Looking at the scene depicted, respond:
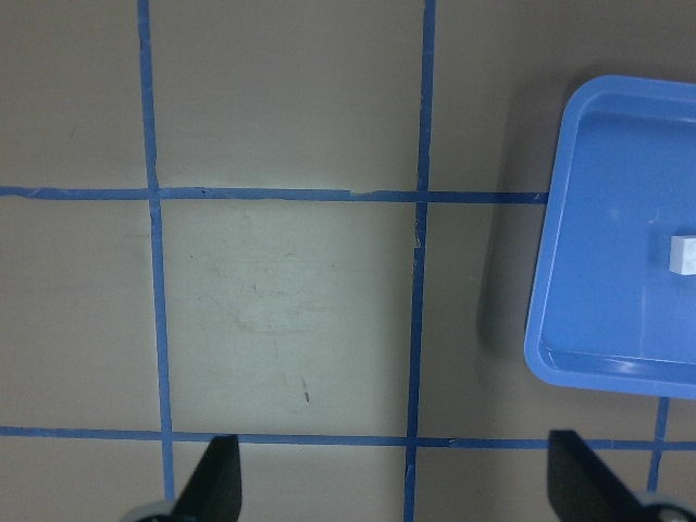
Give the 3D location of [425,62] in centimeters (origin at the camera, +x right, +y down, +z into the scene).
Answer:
(6.4, -17.0, 42.8)

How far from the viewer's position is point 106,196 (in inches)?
17.90

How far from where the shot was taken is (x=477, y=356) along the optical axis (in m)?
0.476

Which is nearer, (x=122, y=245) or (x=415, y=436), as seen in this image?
(x=122, y=245)

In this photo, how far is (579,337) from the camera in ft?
1.539

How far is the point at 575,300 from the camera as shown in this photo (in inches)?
18.21

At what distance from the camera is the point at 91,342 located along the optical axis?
48.1cm

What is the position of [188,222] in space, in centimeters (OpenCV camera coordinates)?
(-14.7, -3.7, 45.8)

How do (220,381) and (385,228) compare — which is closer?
(385,228)

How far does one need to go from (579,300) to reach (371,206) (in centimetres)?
20.9

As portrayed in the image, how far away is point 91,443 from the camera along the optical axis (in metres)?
0.500

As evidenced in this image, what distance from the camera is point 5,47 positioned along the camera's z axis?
0.431 m

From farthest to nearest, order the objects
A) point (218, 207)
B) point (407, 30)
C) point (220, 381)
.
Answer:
point (220, 381), point (218, 207), point (407, 30)

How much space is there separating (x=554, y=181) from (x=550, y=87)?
0.275 ft

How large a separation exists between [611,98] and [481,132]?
4.12 inches

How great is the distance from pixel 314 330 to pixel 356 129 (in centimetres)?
18.7

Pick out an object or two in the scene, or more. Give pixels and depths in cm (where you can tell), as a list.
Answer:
- tray [609, 218]: 44.9 cm
- block [683, 252]

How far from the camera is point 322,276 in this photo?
46.5 cm
